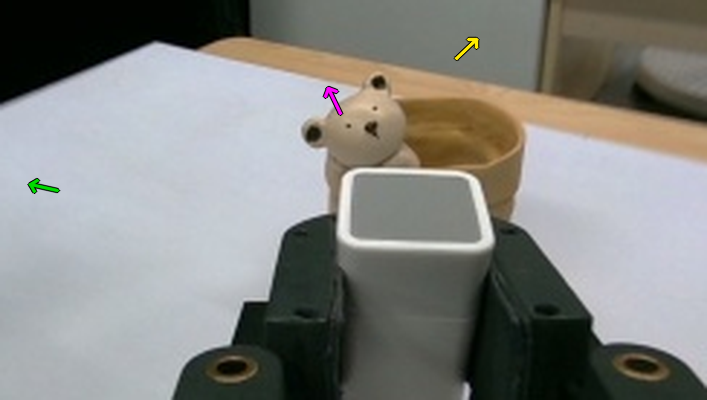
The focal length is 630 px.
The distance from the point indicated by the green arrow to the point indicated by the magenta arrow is 8.6 inches.
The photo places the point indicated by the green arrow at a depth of 15.2 inches.
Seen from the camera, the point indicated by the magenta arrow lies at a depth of 19.0 inches.
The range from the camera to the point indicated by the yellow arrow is 59.3 inches.
